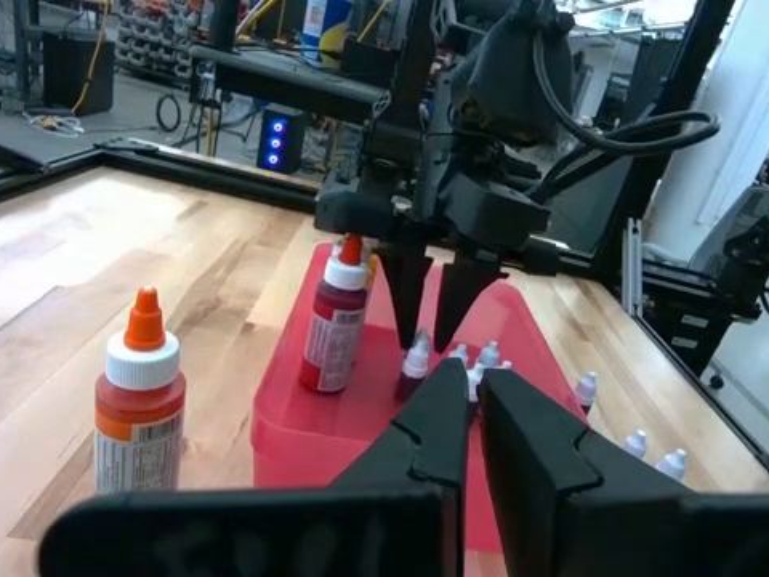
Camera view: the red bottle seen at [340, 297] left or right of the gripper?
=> From what I can see, left.
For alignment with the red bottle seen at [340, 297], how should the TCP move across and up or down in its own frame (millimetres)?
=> The alignment correction needed for the red bottle seen at [340, 297] in the gripper's frame is 72 millimetres to the left and 66 millimetres down.
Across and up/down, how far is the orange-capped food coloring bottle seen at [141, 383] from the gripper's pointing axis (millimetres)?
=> Shift 129 millimetres to the left and 52 millimetres down.
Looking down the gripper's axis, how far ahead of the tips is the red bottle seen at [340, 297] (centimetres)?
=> Approx. 23.0 centimetres.
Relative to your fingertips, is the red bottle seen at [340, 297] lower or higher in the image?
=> The red bottle seen at [340, 297] is higher in the image.
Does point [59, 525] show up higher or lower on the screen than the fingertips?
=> Point [59, 525] is lower in the photo.
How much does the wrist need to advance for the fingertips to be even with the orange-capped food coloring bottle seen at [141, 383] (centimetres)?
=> Looks like 8.9 centimetres.
